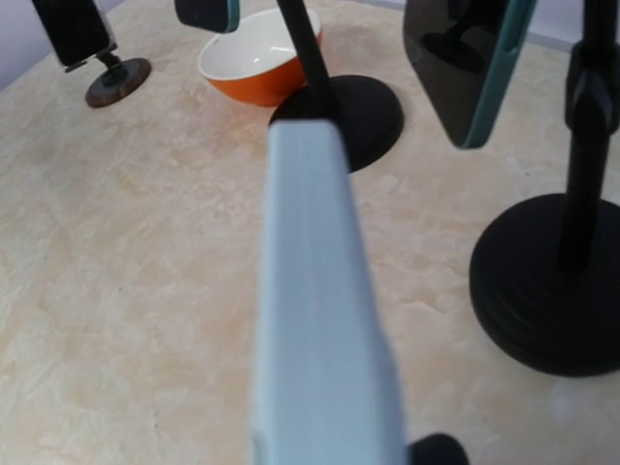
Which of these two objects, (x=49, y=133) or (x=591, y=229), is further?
(x=49, y=133)

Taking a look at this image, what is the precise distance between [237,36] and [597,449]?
0.441m

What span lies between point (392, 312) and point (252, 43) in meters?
0.311

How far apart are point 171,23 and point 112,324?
488 millimetres

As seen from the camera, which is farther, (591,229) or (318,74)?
(318,74)

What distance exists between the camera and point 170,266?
1.178ft

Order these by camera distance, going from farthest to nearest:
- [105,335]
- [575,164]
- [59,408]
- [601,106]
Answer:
[105,335], [59,408], [575,164], [601,106]

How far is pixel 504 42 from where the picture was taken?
0.378 ft

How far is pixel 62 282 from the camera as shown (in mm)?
386

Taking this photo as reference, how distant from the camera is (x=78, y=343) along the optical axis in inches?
13.35

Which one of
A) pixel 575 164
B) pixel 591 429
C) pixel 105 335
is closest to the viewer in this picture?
pixel 575 164

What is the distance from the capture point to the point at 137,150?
47.4cm

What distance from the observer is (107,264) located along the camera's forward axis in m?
0.383

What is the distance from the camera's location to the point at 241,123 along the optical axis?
447 millimetres

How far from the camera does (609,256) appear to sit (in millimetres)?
240

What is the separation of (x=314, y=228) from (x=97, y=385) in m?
0.306

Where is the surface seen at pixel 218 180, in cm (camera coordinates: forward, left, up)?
(40.5, 7.2, 4.3)

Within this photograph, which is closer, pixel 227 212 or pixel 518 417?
pixel 518 417

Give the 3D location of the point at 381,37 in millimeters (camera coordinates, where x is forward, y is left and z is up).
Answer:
(471, -76, 195)

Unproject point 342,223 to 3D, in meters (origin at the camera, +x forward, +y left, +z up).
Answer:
(0.061, -0.005, 0.001)

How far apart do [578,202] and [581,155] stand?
2.9 cm

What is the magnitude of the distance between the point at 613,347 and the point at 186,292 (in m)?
0.265

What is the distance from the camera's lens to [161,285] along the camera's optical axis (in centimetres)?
35.0
